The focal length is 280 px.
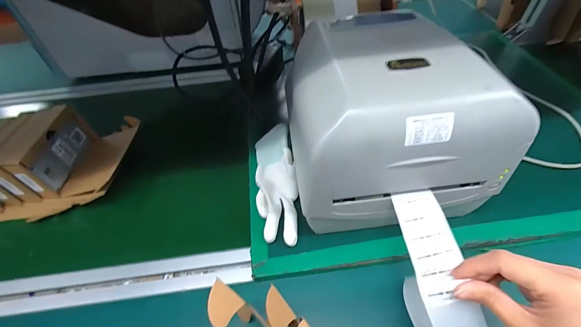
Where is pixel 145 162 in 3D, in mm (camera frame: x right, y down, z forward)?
(-240, -2, 456)

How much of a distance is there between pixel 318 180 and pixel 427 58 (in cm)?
14.9

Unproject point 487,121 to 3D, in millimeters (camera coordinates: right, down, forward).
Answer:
(169, -36, 236)

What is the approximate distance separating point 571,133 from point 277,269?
47.4cm

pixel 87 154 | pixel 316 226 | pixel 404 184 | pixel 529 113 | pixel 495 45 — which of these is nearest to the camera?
pixel 529 113

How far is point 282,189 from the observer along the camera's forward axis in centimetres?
38.1

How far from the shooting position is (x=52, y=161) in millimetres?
387

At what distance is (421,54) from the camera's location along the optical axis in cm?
25.6

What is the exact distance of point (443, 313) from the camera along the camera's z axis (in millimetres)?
227

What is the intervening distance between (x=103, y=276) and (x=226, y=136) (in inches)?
11.90

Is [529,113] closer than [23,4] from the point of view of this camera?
Yes

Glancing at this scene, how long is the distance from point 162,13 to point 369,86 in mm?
626

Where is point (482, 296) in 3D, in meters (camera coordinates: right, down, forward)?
(0.146, 0.101, 0.209)

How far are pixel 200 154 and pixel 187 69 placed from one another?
15.7 centimetres

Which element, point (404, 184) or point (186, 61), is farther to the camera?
point (186, 61)

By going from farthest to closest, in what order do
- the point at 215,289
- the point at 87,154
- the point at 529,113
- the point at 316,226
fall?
the point at 87,154 → the point at 316,226 → the point at 529,113 → the point at 215,289

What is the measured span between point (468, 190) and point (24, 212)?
593 millimetres

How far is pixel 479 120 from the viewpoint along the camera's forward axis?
0.776ft

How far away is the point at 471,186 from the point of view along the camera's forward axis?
0.954 ft

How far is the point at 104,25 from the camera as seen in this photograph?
54.3 cm

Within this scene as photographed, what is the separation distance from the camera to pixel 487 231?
0.336 meters

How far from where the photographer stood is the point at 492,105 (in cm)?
22.9
